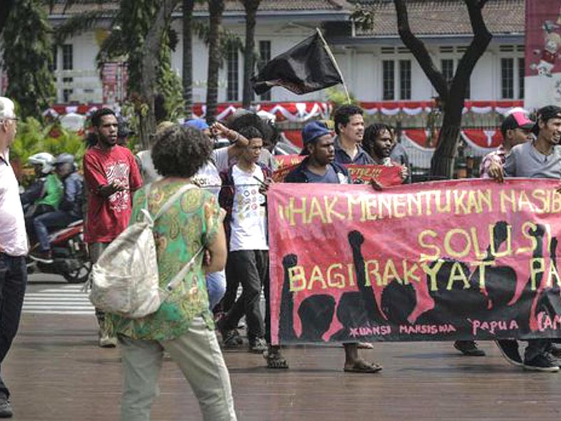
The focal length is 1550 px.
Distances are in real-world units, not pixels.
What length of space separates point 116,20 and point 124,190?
35321mm

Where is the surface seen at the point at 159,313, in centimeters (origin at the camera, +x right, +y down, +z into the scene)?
(-54, 46, 688)

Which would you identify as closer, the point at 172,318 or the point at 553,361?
the point at 172,318

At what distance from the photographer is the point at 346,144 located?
11635 millimetres

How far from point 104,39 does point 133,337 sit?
46.0 meters

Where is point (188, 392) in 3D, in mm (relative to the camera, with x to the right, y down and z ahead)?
(-587, 1159, 9857)

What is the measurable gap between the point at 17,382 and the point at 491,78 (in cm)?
5588

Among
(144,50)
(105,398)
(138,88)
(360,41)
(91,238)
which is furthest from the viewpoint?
(360,41)

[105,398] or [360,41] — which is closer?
[105,398]

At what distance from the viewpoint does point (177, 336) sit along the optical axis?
687 centimetres

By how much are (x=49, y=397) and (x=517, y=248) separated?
3.39m

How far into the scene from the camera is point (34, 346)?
12.8 m

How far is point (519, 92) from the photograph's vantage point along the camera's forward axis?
64479mm

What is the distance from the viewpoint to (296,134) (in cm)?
5800

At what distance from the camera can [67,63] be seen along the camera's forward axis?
70.3m

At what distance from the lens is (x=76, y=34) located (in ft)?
184

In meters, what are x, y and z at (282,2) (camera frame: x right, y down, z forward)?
(0.07, -8.84, 65.88)

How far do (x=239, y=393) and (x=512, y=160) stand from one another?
9.04 ft

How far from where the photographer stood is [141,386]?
6.83m

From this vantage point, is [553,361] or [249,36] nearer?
[553,361]

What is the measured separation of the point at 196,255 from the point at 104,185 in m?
4.79

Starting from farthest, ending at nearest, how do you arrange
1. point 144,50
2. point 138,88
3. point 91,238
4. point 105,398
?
point 138,88 → point 144,50 → point 91,238 → point 105,398

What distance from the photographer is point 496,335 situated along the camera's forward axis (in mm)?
10647
